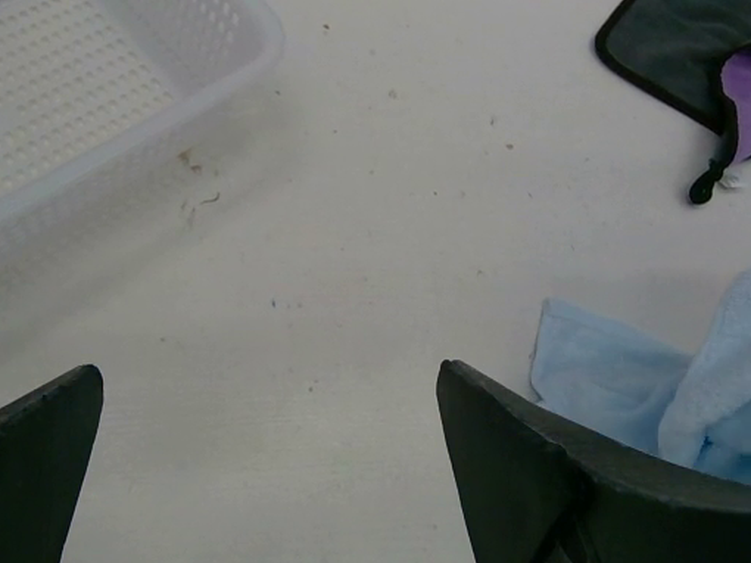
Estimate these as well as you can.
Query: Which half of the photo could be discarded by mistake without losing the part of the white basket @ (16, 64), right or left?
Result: Right
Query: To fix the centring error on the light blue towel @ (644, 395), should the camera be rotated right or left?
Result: Right
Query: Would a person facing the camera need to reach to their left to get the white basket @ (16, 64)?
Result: No
